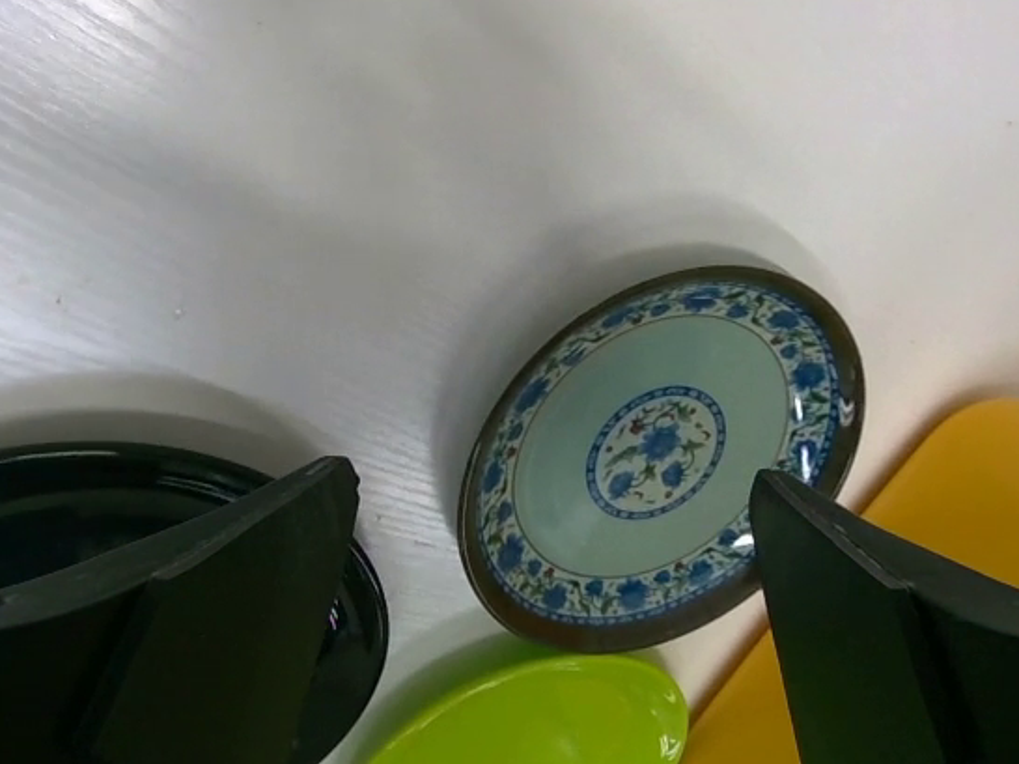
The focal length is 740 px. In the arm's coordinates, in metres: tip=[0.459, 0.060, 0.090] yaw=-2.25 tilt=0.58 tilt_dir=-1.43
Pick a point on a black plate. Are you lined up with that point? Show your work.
Black plate: at (62, 503)
Where the gripper would land: (455, 349)
Gap right in the image ≈ -0.099 m
Gap up in the image ≈ -0.019 m
Image right, in the arm's axes = (cos(yaw), sin(yaw)) = (cos(-2.25), sin(-2.25)) = (-0.628, -0.778)
Image up, in the arm's axes = (-sin(yaw), cos(yaw)) = (0.778, -0.628)
Move = gap right × image right + gap up × image up = -0.099 × (-0.628, -0.778) + (-0.019) × (0.778, -0.628) = (0.047, 0.089) m
Target = tip + move = (0.459, 0.060) + (0.047, 0.089) = (0.506, 0.149) m
Distance to move = √(0.047² + 0.089²) = 0.101 m
Lined up (within 0.02 m)? 0.101 ≥ 0.02, so no
